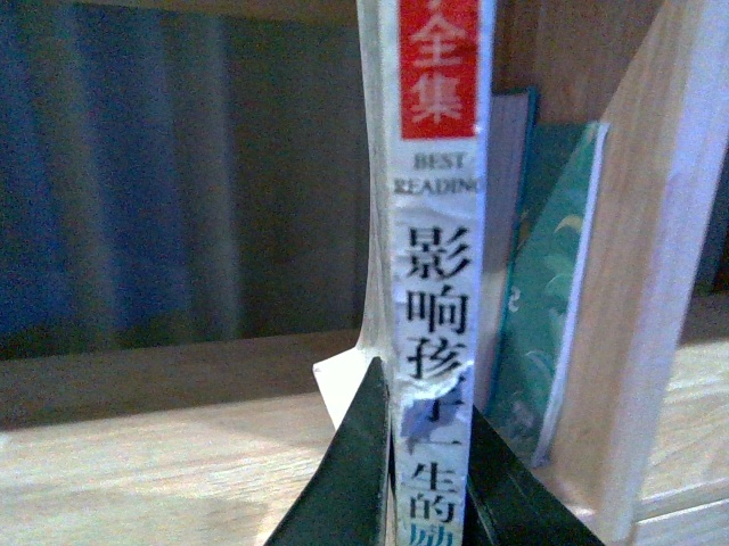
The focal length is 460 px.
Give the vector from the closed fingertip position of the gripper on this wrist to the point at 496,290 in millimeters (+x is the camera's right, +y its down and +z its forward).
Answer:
(85, -13, 223)

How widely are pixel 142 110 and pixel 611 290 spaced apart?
0.46 metres

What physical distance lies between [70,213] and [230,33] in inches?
9.89

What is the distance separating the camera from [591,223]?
0.26 metres

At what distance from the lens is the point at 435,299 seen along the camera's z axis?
0.06 metres

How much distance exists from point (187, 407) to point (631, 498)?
0.33 metres

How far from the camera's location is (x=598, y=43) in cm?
24.5

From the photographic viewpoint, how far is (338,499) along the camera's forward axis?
0.06 m

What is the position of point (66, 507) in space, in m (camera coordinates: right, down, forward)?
(-0.181, 0.140, 0.274)

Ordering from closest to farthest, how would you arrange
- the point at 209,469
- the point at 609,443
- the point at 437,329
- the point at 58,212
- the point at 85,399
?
the point at 437,329 < the point at 609,443 < the point at 209,469 < the point at 85,399 < the point at 58,212

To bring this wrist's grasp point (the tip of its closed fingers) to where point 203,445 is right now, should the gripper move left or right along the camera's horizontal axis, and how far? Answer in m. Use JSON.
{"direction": "left", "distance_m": 0.126}

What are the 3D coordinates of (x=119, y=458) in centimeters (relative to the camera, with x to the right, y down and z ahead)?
(-17.1, 12.6, 31.4)

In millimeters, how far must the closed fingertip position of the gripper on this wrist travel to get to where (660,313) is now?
195

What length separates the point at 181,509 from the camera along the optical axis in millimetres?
275

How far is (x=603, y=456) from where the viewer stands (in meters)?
0.26

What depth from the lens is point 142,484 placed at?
0.962 feet

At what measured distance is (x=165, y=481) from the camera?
0.30m

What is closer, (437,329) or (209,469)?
(437,329)

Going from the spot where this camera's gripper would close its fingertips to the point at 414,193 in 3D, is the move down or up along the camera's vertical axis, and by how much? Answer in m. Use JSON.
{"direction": "up", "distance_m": 0.032}

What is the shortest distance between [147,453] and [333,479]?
0.31 metres

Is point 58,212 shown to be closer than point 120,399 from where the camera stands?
No

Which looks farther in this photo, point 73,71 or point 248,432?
point 73,71

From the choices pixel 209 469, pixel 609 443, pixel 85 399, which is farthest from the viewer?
pixel 85 399

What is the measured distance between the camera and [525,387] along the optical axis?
31.2 centimetres

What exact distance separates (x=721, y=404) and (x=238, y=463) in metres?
0.40

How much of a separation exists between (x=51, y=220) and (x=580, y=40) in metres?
0.50

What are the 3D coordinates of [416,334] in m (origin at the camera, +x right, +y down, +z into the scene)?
(0.007, 0.008, 0.062)
